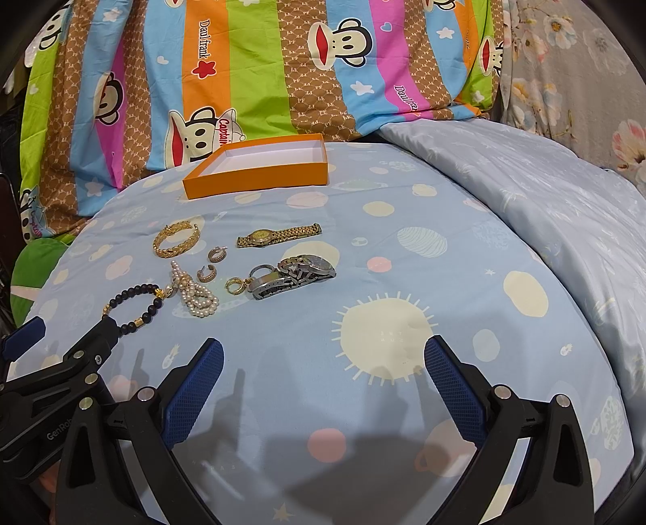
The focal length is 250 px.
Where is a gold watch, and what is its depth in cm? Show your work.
Pixel: (261, 238)
Opposite edges: (237, 243), (319, 225)
Apparent span = √((319 − 237)² + (243 − 225)²) = 84 px
True span ≈ 8.0 cm
Depth = focal length × true span / apparent span = 250 × 8.0 / 84 = 23.8 cm
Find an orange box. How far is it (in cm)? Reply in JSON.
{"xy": [241, 157], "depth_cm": 44.5}
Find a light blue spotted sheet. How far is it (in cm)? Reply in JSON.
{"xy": [324, 420], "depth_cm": 11.4}
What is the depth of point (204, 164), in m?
0.363
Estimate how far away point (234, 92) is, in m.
0.489
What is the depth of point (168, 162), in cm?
50.0
